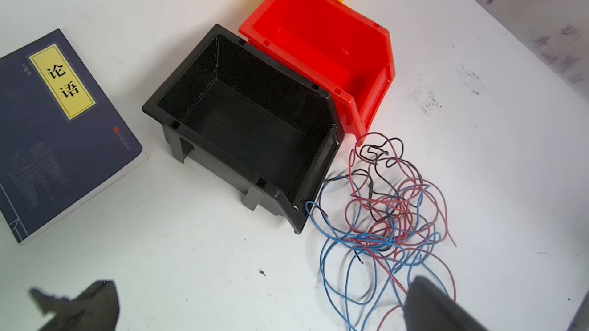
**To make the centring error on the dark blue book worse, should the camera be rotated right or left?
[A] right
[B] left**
[A] right

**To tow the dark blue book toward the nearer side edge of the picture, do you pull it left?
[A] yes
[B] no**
[A] yes

